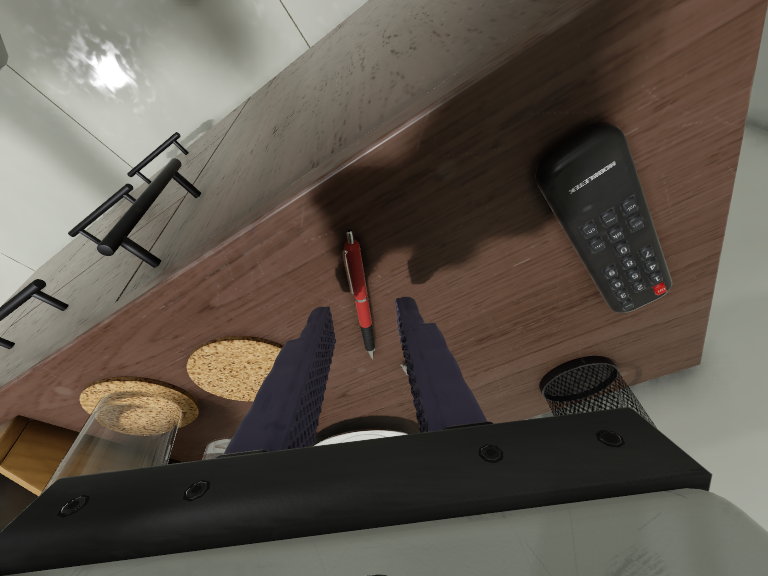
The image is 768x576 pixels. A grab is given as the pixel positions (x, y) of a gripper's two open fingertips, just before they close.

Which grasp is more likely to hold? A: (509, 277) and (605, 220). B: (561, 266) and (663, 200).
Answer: B

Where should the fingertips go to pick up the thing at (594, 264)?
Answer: [[559, 260], [661, 202]]

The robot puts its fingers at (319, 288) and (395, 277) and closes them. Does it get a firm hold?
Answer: Yes

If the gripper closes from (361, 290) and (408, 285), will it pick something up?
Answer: No

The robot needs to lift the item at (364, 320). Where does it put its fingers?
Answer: [[341, 305], [383, 300]]

